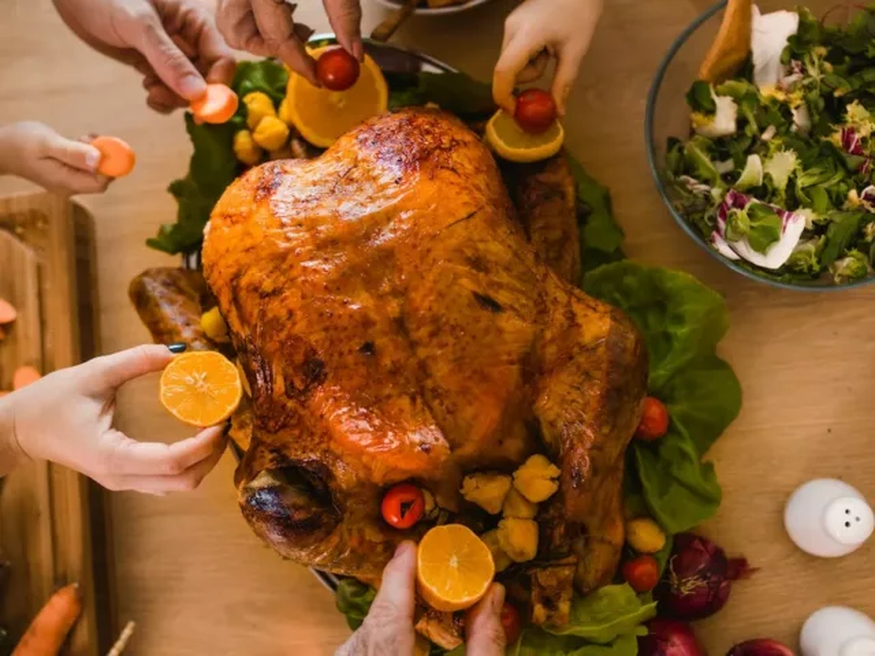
[INFO] the citrus slice @ (335, 105) observed depth (m): 0.96
[INFO] the white salt shaker @ (827, 518) distance from viewpoint (m): 0.90
[INFO] Euclidean the red onion @ (697, 578)–the white salt shaker @ (827, 518) (m): 0.10
